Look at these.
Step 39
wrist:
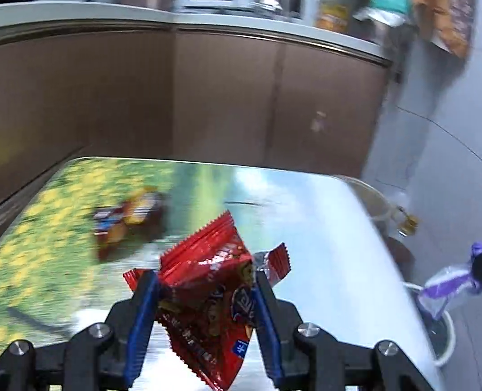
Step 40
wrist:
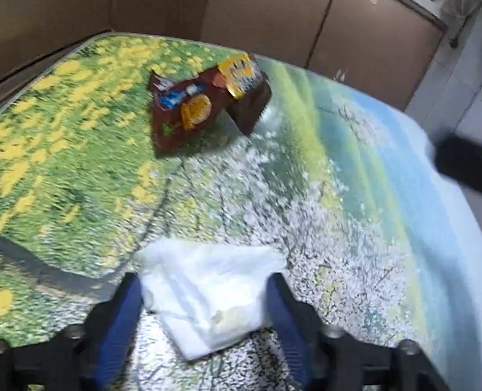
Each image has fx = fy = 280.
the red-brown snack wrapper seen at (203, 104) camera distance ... 19.2 centimeters
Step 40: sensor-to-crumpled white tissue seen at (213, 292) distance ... 11.7 centimeters
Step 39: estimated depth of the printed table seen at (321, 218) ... 44.3 centimeters
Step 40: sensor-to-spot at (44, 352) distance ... 5.6 centimeters
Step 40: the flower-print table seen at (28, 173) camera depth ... 14.7 centimeters
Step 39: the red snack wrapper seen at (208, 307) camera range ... 10.8 centimeters
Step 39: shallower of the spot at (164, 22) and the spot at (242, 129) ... the spot at (164, 22)
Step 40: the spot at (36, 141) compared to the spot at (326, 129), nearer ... the spot at (36, 141)
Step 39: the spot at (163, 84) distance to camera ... 104.8 centimeters
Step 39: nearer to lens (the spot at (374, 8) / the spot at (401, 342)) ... the spot at (401, 342)
